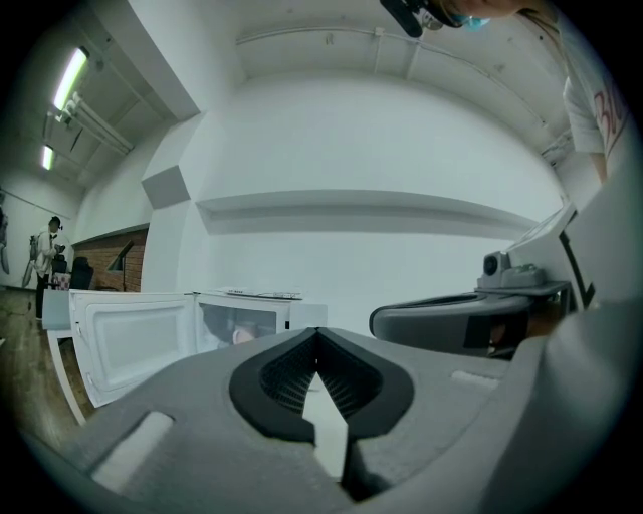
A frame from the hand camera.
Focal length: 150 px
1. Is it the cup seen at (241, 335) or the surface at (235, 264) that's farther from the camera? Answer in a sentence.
Of the cup seen at (241, 335) and the surface at (235, 264), the camera is farther from the surface at (235, 264).
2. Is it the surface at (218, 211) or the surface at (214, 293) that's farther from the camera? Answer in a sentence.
Of the surface at (218, 211) and the surface at (214, 293), the camera is farther from the surface at (218, 211).
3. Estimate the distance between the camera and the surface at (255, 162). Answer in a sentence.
From the viewpoint of this photo, the surface at (255, 162) is 28.4 inches away.
